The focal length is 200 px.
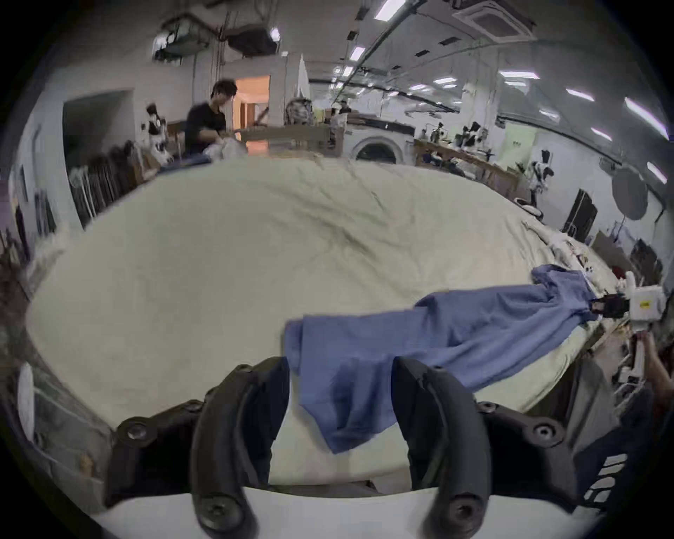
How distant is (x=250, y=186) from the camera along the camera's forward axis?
0.489 meters

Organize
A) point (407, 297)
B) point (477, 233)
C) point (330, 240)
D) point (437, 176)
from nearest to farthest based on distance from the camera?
point (407, 297) < point (330, 240) < point (477, 233) < point (437, 176)

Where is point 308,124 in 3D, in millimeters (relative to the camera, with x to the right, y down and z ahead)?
(-242, -1230, 1393)

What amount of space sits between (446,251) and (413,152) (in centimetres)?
152.1

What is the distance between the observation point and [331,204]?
0.429 m

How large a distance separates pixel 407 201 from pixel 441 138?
7.037 m

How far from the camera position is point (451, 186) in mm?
799

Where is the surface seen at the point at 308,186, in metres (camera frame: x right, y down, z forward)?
(-0.078, -0.228, 0.514)

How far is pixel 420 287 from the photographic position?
0.261m

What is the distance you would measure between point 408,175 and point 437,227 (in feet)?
1.734

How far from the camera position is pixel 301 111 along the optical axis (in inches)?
51.75

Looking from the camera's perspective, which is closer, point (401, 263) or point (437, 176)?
point (401, 263)

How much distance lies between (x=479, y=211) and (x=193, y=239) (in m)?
0.799

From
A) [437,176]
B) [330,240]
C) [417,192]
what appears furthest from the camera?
[437,176]

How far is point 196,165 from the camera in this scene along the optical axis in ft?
2.379

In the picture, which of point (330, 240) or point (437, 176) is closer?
point (330, 240)

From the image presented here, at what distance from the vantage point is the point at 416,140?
1370 millimetres

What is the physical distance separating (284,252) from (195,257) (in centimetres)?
14.2

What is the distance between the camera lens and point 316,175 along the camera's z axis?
627 millimetres

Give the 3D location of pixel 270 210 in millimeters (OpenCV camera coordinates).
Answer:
(-136, -122, 381)

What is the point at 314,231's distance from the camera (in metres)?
0.334

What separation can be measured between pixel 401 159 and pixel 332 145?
603mm
